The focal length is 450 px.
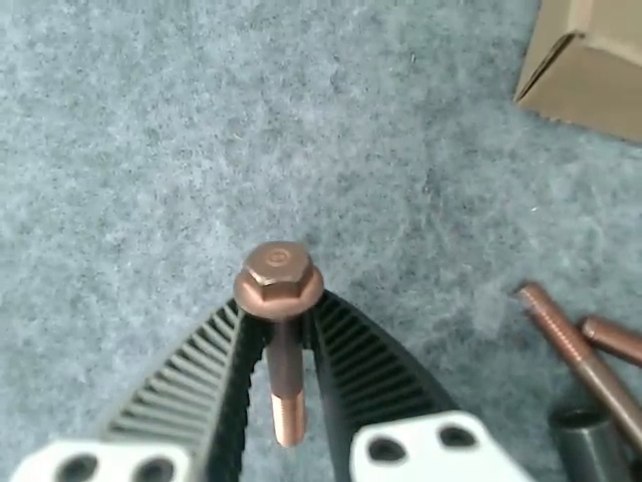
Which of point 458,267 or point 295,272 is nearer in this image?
point 295,272

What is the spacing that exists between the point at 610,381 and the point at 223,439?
0.121m

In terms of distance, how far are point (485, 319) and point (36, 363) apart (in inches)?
6.06

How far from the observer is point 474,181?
158mm

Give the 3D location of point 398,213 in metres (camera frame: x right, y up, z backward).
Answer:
(0.027, 0.010, -0.158)

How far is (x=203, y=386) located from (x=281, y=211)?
0.082m

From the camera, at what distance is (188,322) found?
15.6 centimetres

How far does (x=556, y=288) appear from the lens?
152 mm

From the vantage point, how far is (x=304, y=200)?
16.1cm

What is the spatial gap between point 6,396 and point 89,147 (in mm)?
92

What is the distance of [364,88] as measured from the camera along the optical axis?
16.6 centimetres

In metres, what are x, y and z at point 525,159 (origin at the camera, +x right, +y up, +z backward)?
(0.071, 0.029, -0.159)

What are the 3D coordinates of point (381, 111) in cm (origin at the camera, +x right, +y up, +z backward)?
(2.2, 4.7, -16.4)

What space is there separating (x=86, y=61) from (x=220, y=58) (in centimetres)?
5.1

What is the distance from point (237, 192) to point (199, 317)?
0.151 ft

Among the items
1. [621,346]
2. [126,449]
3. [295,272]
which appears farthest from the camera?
[621,346]

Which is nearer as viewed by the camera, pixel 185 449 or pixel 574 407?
pixel 185 449

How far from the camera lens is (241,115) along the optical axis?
0.167 metres

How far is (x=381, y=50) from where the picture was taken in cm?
16.7

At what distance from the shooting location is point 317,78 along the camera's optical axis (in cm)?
16.7

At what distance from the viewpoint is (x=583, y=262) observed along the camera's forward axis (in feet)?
0.501

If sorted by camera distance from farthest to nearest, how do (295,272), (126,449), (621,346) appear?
(621,346), (295,272), (126,449)

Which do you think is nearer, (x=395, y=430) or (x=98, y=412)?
(x=395, y=430)
